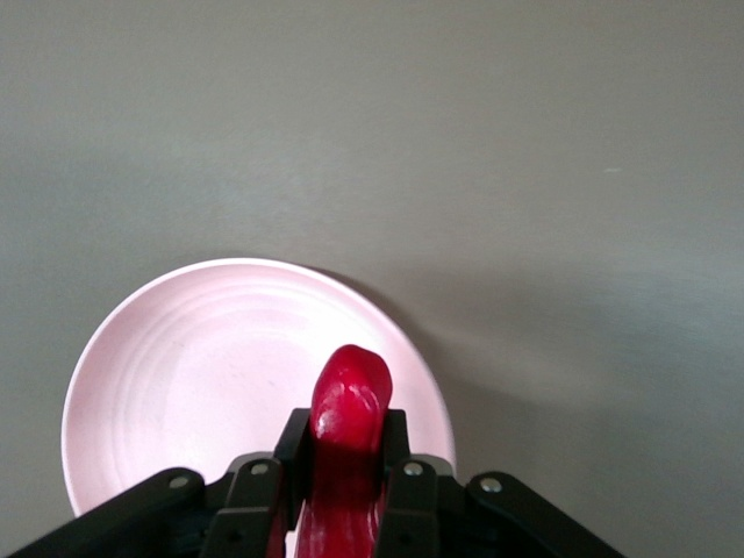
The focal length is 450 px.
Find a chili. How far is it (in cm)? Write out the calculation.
Location: (348, 402)
Opposite edges: (310, 449), (380, 456)
Apparent size = √((380 - 310)² + (456 - 449)²) = 70 px
True size ≈ 2.1 cm
Distance from the camera = focal length × true size / apparent size = 450 × 2.1 / 70 = 13.5 cm
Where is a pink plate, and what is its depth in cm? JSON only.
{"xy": [185, 372], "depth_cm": 24.1}
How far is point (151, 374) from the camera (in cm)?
24.0
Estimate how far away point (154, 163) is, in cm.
24.0
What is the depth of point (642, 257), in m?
0.221
